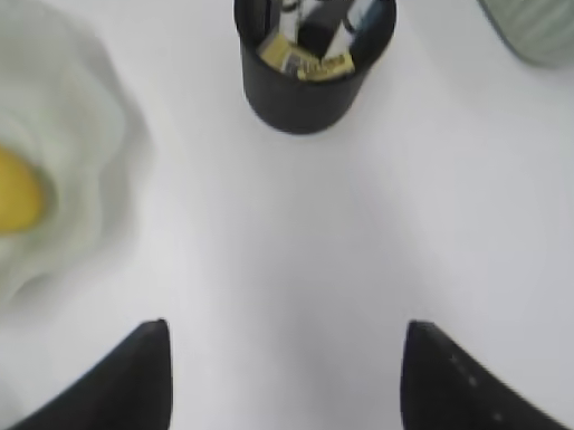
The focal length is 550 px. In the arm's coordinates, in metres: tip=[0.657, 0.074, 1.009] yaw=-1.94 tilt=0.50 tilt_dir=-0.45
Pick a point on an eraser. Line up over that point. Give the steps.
Eraser: pixel (307, 65)
Spot straight below the gripper: (263, 315)
Gap right in the picture ≈ 0.020 m
Gap up in the picture ≈ 0.132 m
Picture right, in the arm's axes = (cos(yaw), sin(yaw)) = (cos(-1.94), sin(-1.94)) = (-0.361, -0.933)
Picture up, in the arm's axes = (-sin(yaw), cos(yaw)) = (0.933, -0.361)
Move = gap right * picture right + gap up * picture up = 0.020 * (-0.361, -0.933) + 0.132 * (0.933, -0.361) = (0.116, -0.066) m
New position = tip + move = (0.657, 0.074) + (0.116, -0.066) = (0.773, 0.008) m
Length of the move = sqrt(0.116^2 + (-0.066)^2) = 0.133 m
Lined up to begin with (within 0.02 m)? 0.133 >= 0.02, so no
